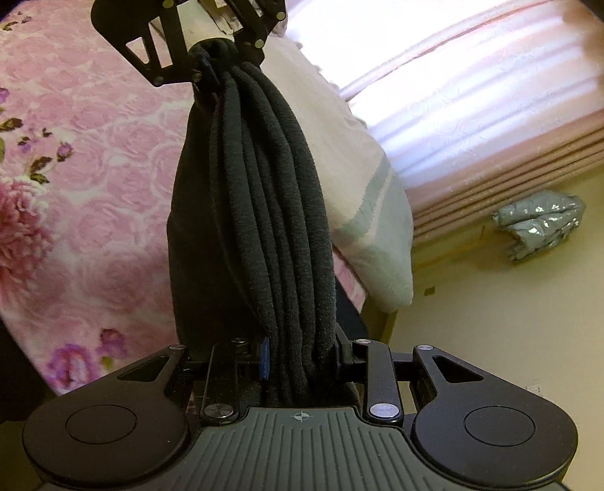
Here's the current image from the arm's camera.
In terms of distance to the camera, between the pink floral blanket at (83, 159) and point (515, 264) the larger belongs to point (515, 264).
As far as I can tell, point (488, 324) is 1.41m from the camera.
The range from the camera to point (435, 79) is 1.28m.
Point (505, 363) lies at roughly 1.12m from the camera.
The depth of point (426, 99) is 1.39m.
Between point (232, 361) and point (332, 232), the one that lies farther from the camera is point (332, 232).
Going straight from the pink floral blanket at (83, 159) to point (515, 264) covers 2.30m.
The direct distance between point (505, 363) and point (488, 324) works out to 0.33m.
